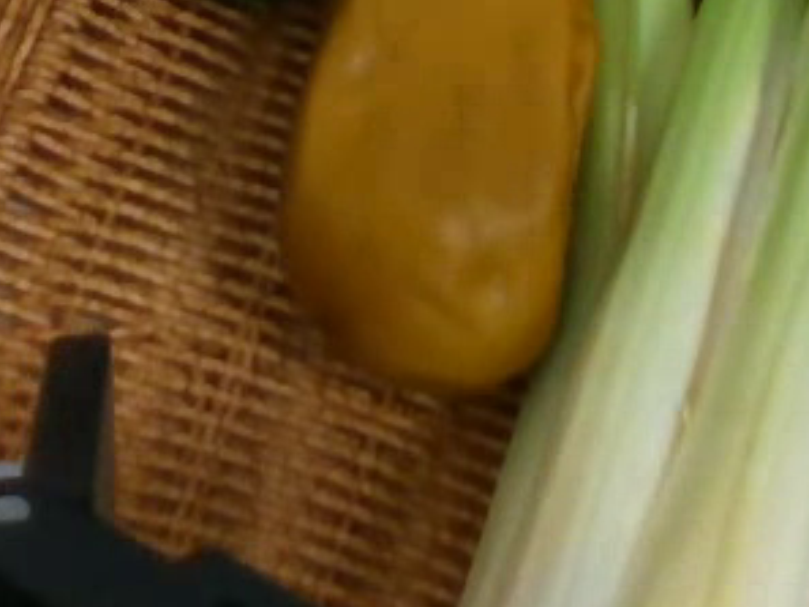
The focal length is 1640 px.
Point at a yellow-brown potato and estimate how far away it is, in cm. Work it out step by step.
Position in the image: (448, 99)
Opposite edges: (299, 121), (577, 162)
Size in the image = sqrt((577 - 299)^2 + (162 - 121)^2) = 281 px
Actual size ≈ 4.9 cm
Depth = focal length * actual size / size in the image = 1640 * 4.9 / 281 = 28.6 cm
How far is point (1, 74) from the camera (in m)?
0.332
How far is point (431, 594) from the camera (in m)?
0.309
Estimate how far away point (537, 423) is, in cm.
28.6
